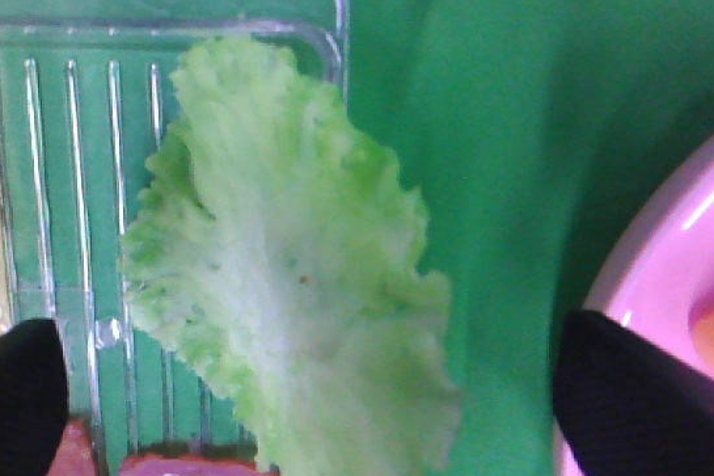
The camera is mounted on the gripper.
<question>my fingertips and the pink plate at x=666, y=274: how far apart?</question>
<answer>4.0 inches away.</answer>
